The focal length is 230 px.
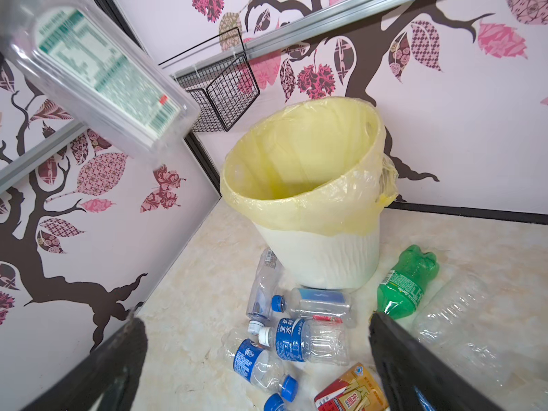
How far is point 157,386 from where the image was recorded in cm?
50.5

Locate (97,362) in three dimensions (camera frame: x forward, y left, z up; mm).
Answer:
(68, 54, -45)

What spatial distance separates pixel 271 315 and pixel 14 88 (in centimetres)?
71.2

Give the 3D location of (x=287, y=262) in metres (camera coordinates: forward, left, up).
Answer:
(0.453, -0.024, -0.101)

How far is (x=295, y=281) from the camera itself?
55.8cm

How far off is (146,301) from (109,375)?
806 millimetres

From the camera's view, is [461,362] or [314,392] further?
[314,392]

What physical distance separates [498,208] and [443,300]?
28.4cm

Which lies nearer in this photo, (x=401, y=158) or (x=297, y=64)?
(x=297, y=64)

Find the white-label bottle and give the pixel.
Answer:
(98, 71)

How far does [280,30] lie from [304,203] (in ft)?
1.107

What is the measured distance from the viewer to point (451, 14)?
13.93 inches

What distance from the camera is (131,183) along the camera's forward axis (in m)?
0.665

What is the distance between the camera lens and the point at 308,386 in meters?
0.421

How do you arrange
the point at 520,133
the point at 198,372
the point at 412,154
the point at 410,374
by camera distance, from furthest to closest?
the point at 412,154 > the point at 198,372 > the point at 520,133 > the point at 410,374

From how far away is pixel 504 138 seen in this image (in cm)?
44.6

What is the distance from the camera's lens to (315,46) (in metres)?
0.454

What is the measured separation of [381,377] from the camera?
0.096 m
